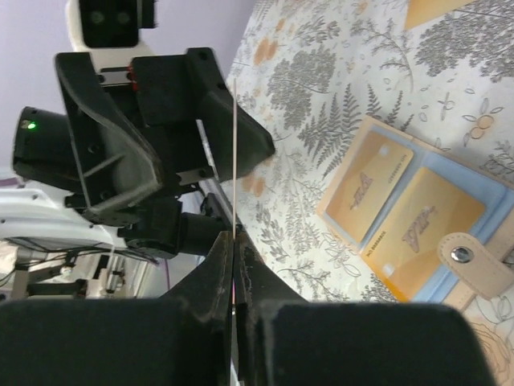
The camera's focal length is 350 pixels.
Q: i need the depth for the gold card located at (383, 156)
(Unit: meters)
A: Approximately 0.284 m.
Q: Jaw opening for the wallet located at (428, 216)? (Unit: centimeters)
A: Approximately 10.2 cm.
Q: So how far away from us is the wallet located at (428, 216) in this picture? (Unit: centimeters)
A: Approximately 23.6 cm.
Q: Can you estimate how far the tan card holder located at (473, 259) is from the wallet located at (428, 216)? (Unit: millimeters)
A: Approximately 57 mm.
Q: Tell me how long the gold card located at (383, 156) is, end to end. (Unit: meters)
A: Approximately 0.086 m.
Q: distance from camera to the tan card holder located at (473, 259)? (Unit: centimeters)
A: Approximately 18.3 cm.
